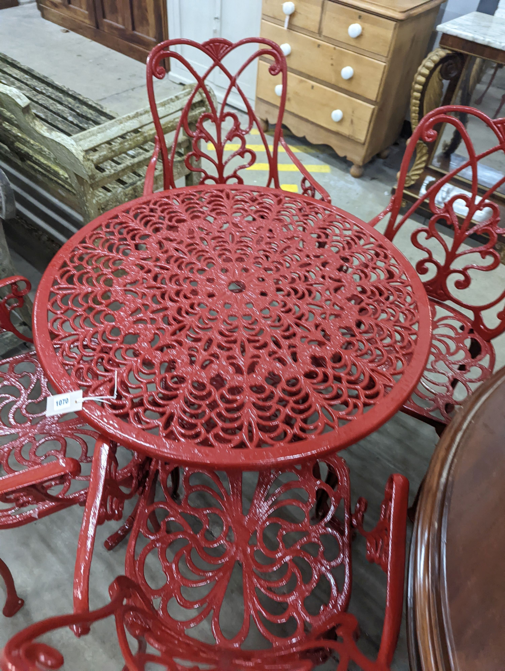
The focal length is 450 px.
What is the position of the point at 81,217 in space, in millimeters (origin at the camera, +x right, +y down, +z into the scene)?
(-831, -574, 2164)

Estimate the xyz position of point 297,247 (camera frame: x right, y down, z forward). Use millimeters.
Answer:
(130, -252, 1283)

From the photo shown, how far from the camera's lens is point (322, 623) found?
2.85 ft

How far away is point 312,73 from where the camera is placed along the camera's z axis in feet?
8.66

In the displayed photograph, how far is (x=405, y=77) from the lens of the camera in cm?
264

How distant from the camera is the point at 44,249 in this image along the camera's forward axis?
219 cm

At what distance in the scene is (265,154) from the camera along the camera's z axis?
119 inches

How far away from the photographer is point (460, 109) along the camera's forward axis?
1.35m

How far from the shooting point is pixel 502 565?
600 millimetres

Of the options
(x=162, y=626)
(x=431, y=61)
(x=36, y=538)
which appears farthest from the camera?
(x=431, y=61)

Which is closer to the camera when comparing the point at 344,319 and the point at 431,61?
the point at 344,319

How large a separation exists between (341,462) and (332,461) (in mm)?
25

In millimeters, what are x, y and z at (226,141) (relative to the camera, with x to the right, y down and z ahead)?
(-97, -719, 1651)

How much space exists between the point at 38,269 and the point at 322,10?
203cm

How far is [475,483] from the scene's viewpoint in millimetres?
703

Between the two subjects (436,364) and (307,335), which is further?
(436,364)

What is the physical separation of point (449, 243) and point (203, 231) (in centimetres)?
181

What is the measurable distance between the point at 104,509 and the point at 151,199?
913mm

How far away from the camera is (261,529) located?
3.29 ft

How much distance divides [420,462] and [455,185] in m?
1.78

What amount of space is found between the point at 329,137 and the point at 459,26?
924mm

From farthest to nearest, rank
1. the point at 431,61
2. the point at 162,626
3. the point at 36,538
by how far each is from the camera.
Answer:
the point at 431,61, the point at 36,538, the point at 162,626
